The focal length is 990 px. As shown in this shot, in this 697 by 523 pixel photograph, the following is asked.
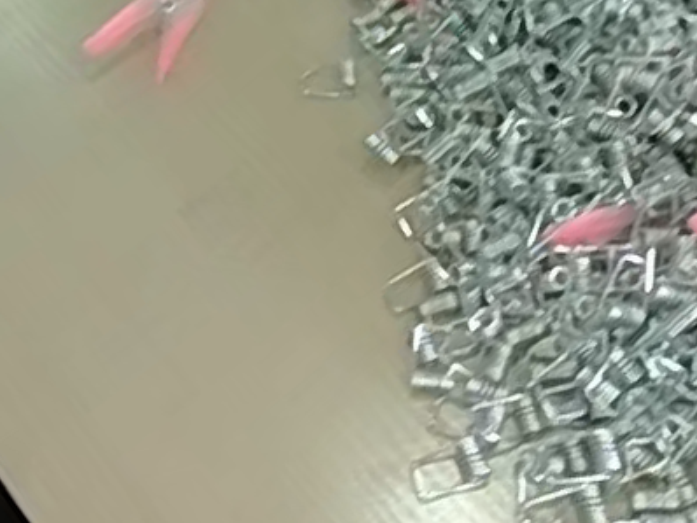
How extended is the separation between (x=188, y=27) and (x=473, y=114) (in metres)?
0.131

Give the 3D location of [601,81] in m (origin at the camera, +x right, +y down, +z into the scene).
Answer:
(0.093, -0.066, 0.361)

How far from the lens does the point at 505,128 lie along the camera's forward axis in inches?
14.37

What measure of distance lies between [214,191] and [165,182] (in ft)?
0.064

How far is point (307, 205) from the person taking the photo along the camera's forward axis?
0.376m

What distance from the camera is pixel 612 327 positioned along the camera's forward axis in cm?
32.3

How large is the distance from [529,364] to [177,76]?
0.189 m

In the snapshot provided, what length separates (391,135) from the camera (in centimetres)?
38.1

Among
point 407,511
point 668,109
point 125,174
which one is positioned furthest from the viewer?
point 125,174

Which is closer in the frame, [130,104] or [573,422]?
[573,422]

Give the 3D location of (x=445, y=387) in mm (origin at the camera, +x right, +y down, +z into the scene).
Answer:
(32, 41, 325)

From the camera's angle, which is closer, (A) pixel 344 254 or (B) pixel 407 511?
(B) pixel 407 511

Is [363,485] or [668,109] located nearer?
[363,485]

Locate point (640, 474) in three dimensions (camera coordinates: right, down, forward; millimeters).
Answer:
(89, 65, 301)

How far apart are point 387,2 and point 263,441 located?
7.90 inches

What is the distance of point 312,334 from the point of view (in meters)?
0.344

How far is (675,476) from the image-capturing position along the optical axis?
0.986ft

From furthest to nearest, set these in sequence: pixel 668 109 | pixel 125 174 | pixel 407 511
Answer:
pixel 125 174
pixel 668 109
pixel 407 511

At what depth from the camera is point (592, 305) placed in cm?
32.8

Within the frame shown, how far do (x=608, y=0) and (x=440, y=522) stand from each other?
7.98 inches

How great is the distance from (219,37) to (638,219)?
0.189 metres

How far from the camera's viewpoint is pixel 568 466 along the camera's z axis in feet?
1.006

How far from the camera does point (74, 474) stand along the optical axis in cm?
32.4
